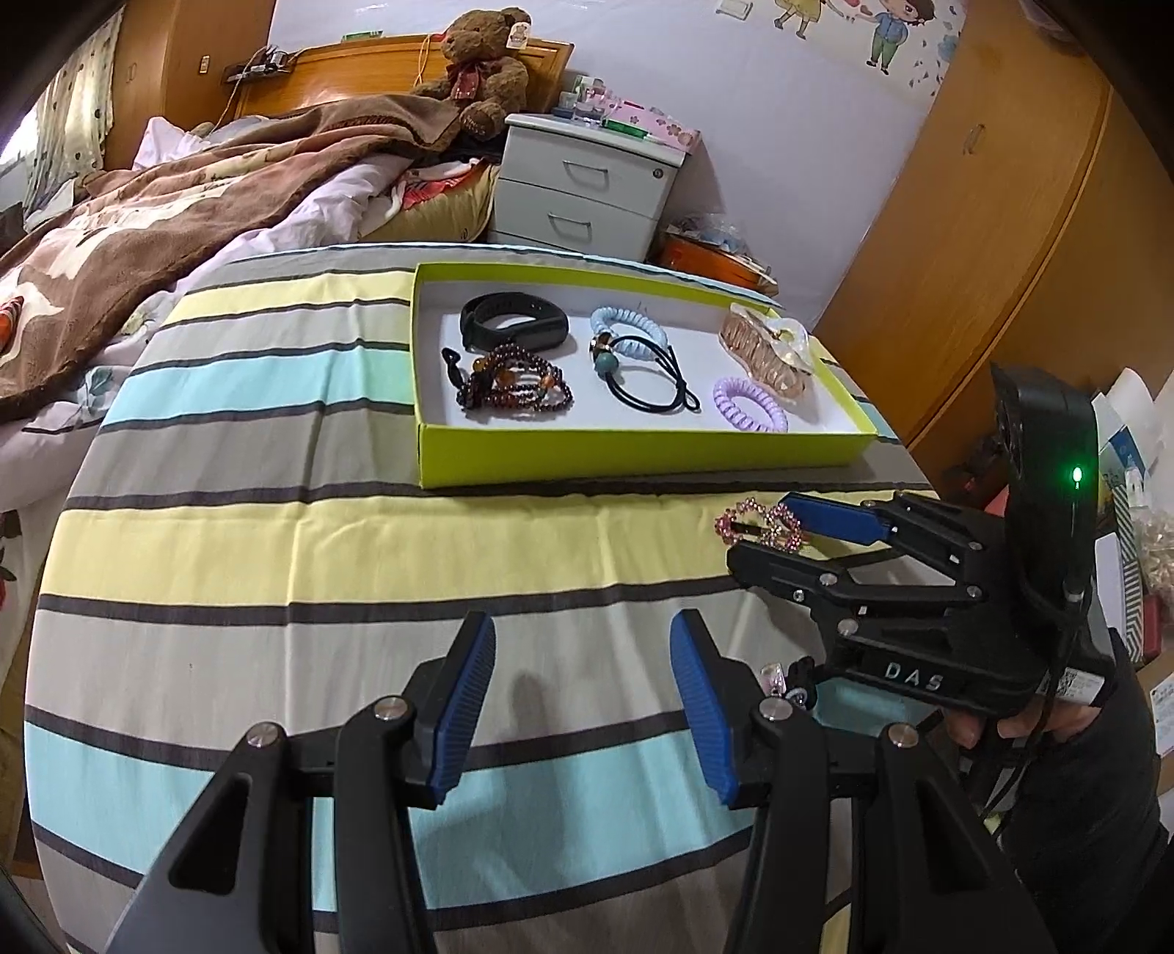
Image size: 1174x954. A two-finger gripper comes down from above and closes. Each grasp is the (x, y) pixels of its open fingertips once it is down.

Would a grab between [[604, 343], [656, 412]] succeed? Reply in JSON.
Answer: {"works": true}

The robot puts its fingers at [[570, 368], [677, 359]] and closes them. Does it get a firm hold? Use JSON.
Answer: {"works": true}

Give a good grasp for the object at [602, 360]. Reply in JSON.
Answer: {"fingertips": [[571, 365], [698, 384]]}

